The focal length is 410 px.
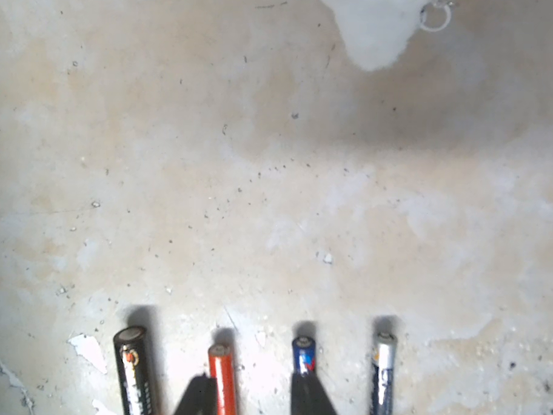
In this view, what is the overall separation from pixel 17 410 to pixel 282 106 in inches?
7.00

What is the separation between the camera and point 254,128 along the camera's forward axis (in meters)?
0.162

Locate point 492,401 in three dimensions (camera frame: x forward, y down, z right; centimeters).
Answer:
(18.3, 7.2, 8.5)

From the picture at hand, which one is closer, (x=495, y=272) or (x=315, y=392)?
(x=315, y=392)

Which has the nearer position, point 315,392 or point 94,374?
point 315,392

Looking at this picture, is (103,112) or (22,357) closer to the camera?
(103,112)

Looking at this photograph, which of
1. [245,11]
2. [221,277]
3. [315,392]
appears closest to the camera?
[315,392]

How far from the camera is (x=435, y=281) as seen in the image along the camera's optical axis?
0.174 meters

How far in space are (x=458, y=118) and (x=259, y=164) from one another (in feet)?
0.254

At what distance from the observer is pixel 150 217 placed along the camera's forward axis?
169 mm

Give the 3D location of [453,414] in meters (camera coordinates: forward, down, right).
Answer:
(0.185, 0.078, 0.071)

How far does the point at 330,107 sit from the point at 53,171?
0.391 feet

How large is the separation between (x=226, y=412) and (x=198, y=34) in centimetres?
14.4

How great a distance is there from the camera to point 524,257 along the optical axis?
17.2 cm

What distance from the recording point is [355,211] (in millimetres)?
169

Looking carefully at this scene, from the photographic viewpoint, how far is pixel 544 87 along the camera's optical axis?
16.0cm

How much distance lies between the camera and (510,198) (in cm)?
16.8

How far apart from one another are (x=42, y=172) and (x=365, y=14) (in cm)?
14.1

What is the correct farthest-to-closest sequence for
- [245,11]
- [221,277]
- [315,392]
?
[221,277] > [245,11] > [315,392]

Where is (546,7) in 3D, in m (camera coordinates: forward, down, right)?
(0.155, -0.069, 0.097)

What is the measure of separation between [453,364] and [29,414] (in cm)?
18.9

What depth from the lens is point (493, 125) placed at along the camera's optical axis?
0.163 metres

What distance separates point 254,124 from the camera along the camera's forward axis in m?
0.162
